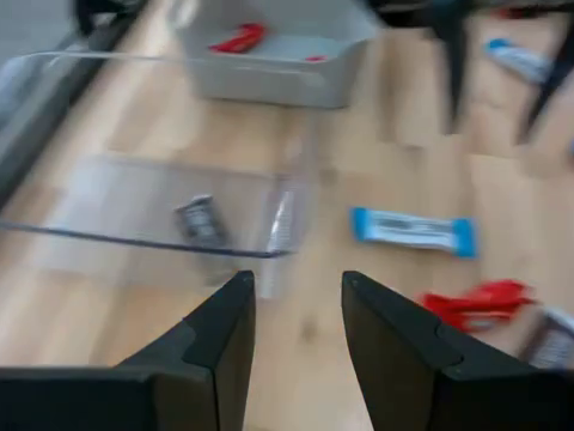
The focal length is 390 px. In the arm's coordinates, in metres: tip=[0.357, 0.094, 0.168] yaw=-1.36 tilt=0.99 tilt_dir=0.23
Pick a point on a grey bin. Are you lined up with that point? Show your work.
Grey bin: pixel (315, 28)
Spot straight below the gripper: (286, 410)
Error right in the picture ≈ 0.046 m
Error up in the picture ≈ 0.404 m
Picture right, in the arm's axes = (cos(yaw), sin(yaw)) = (cos(-1.36), sin(-1.36)) = (0.209, -0.978)
Picture up, in the arm's axes = (-sin(yaw), cos(yaw)) = (0.978, 0.209)
Move = error right × picture right + error up × picture up = 0.046 × (0.209, -0.978) + 0.404 × (0.978, 0.209) = (0.405, 0.039) m
Goal = tip + move = (0.357, 0.094) + (0.405, 0.039) = (0.762, 0.133) m
Distance to move = √(0.405² + 0.039²) = 0.407 m
Lined up (within 0.02 m)? 0.407 ≥ 0.02, so no
